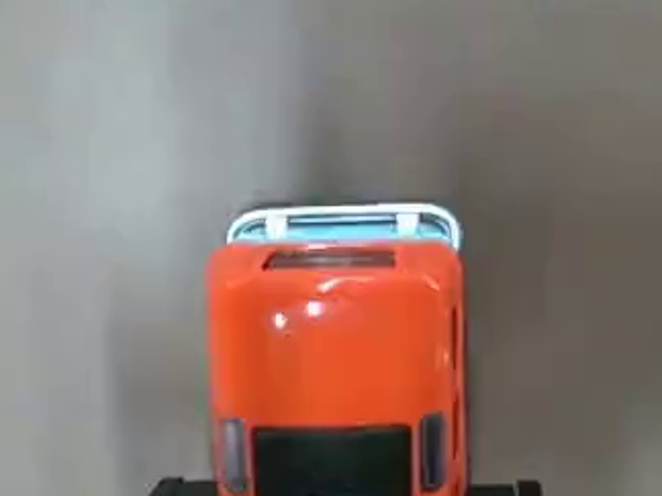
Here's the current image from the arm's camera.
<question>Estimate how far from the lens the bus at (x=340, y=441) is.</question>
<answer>4.7 in</answer>
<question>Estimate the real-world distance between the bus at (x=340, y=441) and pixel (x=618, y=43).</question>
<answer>4.4 in</answer>
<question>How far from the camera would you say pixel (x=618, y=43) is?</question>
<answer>6.8 in</answer>
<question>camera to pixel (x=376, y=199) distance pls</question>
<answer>7.0 in</answer>
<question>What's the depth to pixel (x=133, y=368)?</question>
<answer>7.2 in</answer>
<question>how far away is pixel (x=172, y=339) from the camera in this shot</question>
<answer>7.2 in</answer>
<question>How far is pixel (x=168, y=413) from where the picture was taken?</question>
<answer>7.3 in</answer>
